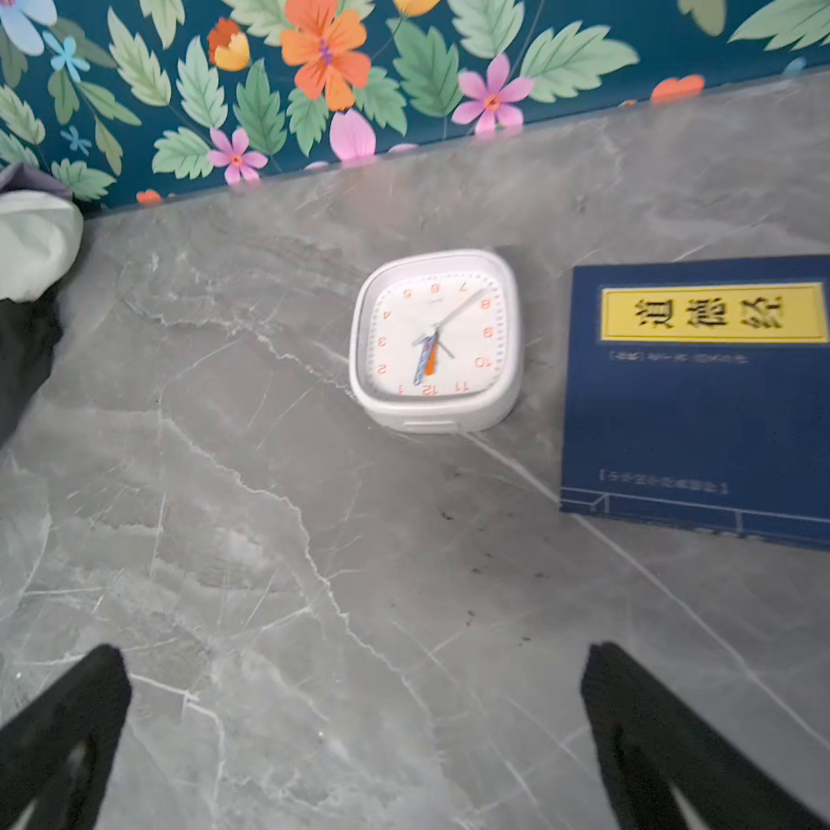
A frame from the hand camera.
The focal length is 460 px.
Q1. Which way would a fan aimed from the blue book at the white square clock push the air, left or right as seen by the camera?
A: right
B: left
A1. B

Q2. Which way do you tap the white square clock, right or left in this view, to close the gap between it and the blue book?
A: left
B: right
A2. B

